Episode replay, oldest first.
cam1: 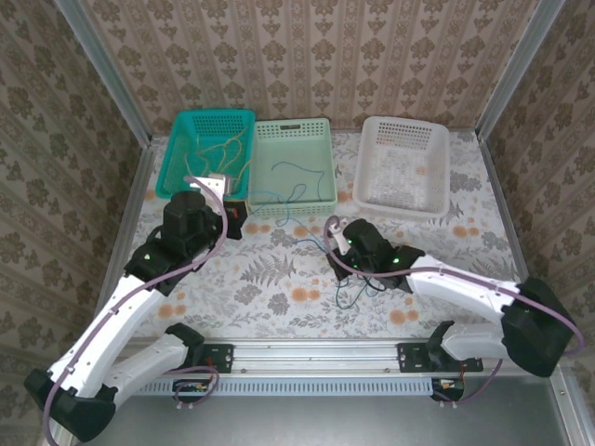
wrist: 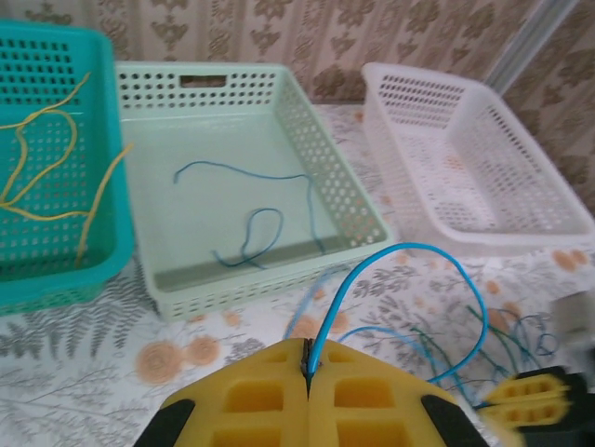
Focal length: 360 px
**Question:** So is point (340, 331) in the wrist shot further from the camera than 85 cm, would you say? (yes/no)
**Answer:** No.

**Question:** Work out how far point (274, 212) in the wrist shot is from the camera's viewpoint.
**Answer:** 47.7 cm.

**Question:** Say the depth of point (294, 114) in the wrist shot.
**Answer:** 53.7 cm.

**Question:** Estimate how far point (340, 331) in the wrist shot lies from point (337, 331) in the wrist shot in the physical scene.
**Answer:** 0.3 cm.

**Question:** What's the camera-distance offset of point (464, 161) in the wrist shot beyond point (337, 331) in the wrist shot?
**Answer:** 25.6 cm.

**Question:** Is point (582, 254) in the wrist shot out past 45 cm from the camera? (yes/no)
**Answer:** Yes.

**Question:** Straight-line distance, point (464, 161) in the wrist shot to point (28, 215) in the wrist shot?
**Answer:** 65.6 cm.

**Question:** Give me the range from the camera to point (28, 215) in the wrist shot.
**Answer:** 35.8 cm.

